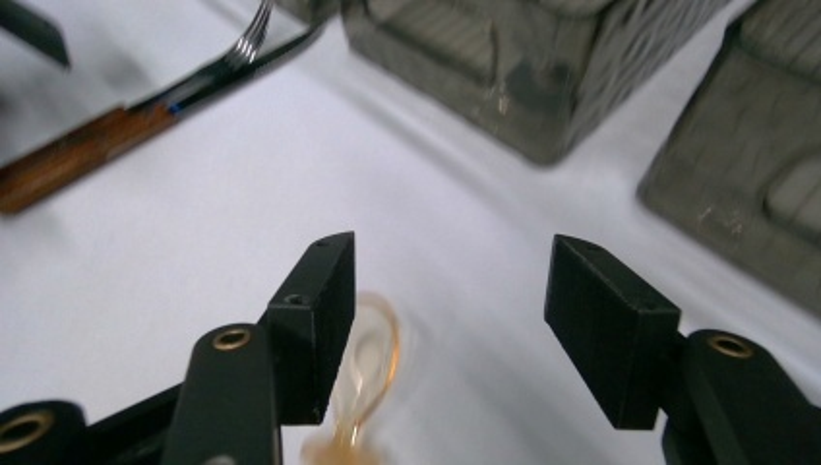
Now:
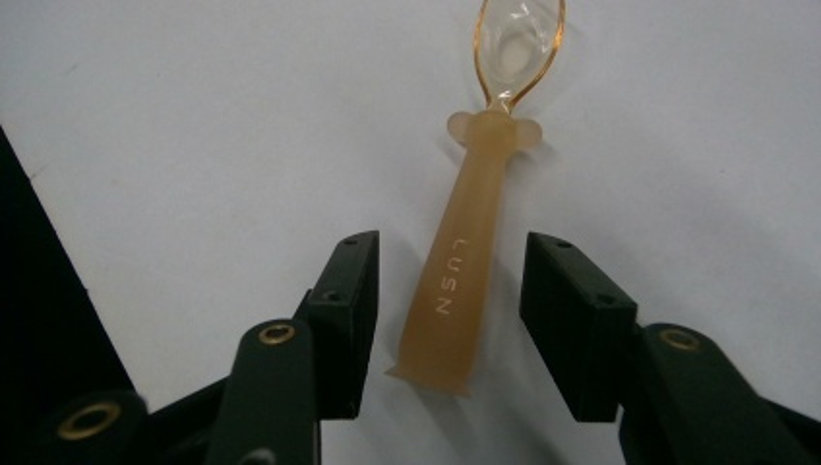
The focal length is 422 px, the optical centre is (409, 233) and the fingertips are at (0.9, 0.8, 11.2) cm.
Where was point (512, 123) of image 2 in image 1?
[355, 454]
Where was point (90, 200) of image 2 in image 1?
out of view
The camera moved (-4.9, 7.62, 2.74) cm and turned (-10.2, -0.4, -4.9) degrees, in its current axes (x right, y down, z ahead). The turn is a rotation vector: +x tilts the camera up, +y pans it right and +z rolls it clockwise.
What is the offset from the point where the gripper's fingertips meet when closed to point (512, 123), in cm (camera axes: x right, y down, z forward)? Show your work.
In image 1: (355, 454)
Lens distortion: small
Without the rotation = (355, 454) rotated by (10.2, 0.4, 4.9) degrees = (347, 361)
Parallax in y = 361 − 123 = 238 px
Pixels from centre = 361 − 233 = 128 px
Depth = (focal length × move down − pixels from centre × move ahead) / parallax = (422 × 7.62 − 128 × 2.74) / 238 = (3215.64 − 350.72) / 238 = 2864.92 / 238 = 12.0 cm
Right of the camera = (x − centre x) × depth / focal length = (512 − 409) × 12.0 / 422 = 2.9 cm
Down from the camera = (y − centre y) × depth / focal length = (123 − 233) × 12.0 / 422 = -3.1 cm
Offset = (right, down, depth) − fingertips = (2.9, -3.1, 12.0) − (0.9, 0.8, 11.2) = (2.0, -3.9, 0.8) cm
Between the fingers? no
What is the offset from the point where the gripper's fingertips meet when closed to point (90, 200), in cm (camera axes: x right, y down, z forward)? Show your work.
In image 1: out of view, so can't triangulate
Depth ≈ 13.6 cm
Right of the camera = (x − centre x) × depth / focal length = (90 − 409) × 13.6 / 422 = -10.3 cm
Down from the camera = (y − centre y) × depth / focal length = (200 − 233) × 13.6 / 422 = -1.1 cm
Offset = (right, down, depth) − fingertips = (-10.3, -1.1, 13.6) − (0.9, 0.8, 11.2) = (-11.2, -1.9, 2.4) cm
Between the fingers? no
